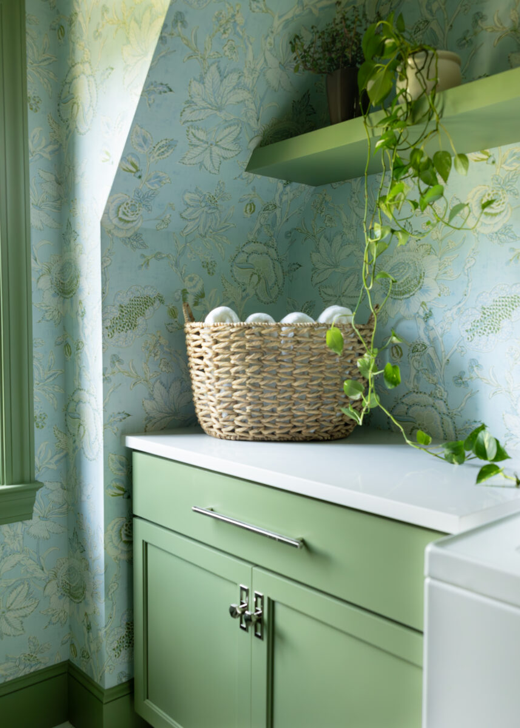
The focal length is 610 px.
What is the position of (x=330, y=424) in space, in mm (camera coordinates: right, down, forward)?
(162, 139, 1406)

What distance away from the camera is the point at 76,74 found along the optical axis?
5.16 feet

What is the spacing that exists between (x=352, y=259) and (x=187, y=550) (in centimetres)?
86

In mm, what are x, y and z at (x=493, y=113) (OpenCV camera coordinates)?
(425, -457, 1112)

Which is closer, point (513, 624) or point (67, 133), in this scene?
point (513, 624)

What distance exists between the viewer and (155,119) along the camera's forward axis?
1.40 metres

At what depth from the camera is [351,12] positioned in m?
1.48

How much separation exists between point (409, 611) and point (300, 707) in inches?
14.2

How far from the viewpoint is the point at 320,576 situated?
1053 millimetres

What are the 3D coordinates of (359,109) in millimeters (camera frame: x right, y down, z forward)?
(238, -609, 1462)

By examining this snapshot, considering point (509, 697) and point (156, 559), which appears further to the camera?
point (156, 559)

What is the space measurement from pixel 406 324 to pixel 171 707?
108 centimetres

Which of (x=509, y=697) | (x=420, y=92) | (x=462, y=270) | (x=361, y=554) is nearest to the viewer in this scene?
(x=509, y=697)

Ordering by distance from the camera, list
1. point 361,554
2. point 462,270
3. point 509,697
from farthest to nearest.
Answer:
point 462,270, point 361,554, point 509,697

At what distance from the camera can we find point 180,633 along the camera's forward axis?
1.40 m

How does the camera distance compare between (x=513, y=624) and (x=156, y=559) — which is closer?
(x=513, y=624)

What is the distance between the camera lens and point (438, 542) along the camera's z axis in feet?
2.30

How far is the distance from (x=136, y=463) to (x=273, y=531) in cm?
52

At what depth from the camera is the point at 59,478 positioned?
1.70m

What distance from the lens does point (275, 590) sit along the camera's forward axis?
1145 mm

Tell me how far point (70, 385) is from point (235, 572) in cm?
73

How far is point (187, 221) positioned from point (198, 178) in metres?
0.13

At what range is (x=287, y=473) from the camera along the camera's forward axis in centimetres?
110
